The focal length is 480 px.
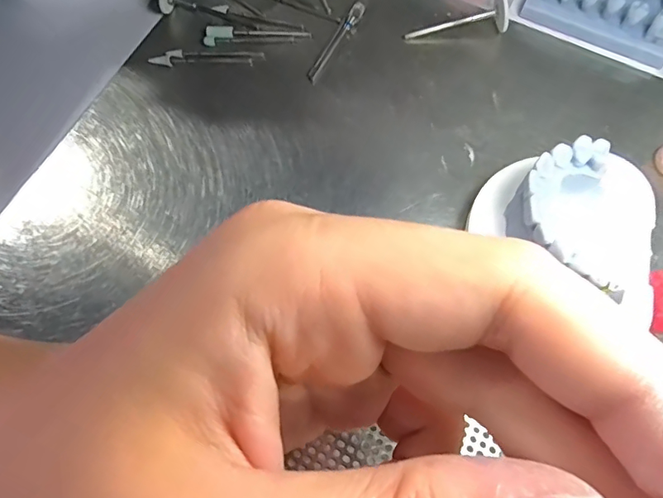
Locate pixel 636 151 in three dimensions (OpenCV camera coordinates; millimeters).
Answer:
(131, -42, 207)

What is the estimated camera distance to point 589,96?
8.61 inches

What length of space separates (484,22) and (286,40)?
0.313 ft

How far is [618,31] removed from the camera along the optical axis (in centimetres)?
22.3

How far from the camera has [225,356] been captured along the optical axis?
7.5 cm

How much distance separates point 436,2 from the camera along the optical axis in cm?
23.8

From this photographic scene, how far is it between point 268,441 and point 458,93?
18.5 centimetres

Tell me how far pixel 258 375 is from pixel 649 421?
5.7 cm

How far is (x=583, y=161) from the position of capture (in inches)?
6.63

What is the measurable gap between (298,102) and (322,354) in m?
0.16

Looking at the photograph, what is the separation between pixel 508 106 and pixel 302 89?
0.09 meters

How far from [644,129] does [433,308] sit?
196 mm

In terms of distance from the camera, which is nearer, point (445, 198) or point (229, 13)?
point (445, 198)

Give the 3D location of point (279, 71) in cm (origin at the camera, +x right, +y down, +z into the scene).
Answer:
(-2.5, -8.3, 22.5)

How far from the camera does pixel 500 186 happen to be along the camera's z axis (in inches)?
7.38

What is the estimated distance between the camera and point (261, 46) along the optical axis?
229mm

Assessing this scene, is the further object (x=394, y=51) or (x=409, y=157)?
(x=394, y=51)

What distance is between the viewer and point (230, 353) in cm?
7.5

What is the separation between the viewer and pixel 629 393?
0.213 feet

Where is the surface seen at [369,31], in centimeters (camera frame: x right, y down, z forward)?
(1.8, -10.5, 23.3)
